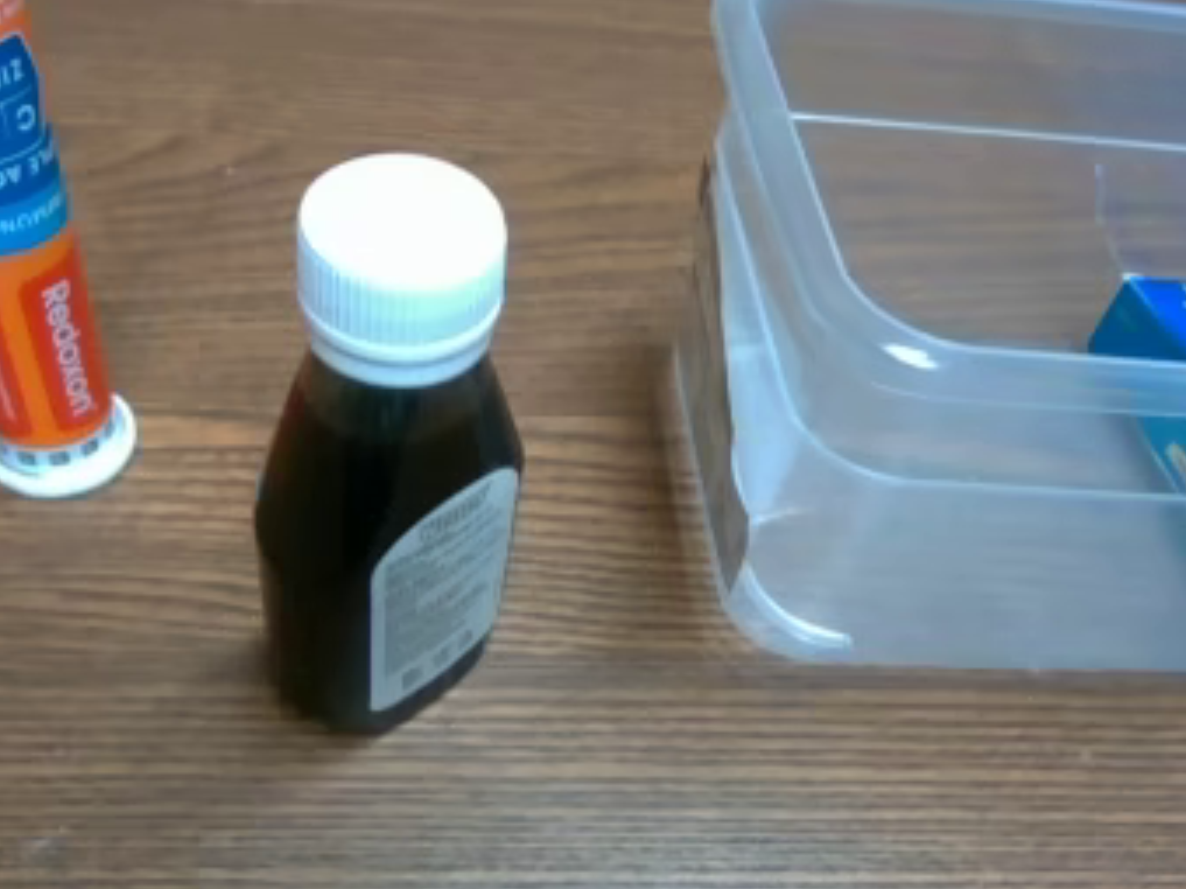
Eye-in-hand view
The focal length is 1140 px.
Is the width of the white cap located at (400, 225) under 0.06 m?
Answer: yes
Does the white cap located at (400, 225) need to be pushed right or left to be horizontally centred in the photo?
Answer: right
